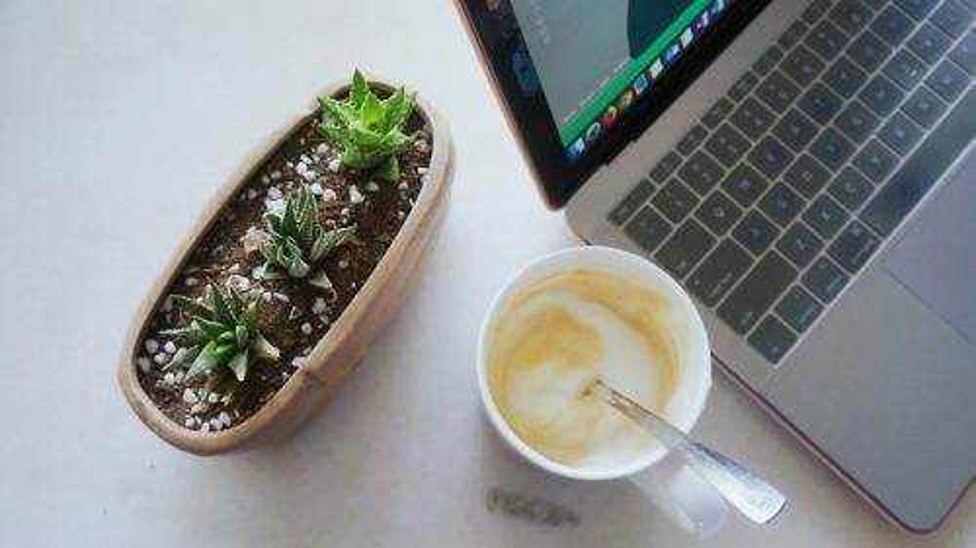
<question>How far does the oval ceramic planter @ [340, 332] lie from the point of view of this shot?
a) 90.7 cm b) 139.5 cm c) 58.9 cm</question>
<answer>c</answer>
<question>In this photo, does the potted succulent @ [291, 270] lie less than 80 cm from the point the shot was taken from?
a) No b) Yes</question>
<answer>b</answer>
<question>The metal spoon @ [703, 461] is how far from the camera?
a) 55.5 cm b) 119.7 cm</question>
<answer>a</answer>
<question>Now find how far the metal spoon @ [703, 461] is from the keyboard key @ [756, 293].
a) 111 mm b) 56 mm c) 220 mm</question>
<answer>a</answer>
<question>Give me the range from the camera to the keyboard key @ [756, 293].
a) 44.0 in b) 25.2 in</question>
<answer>b</answer>
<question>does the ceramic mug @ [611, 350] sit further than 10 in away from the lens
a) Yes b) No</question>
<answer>a</answer>
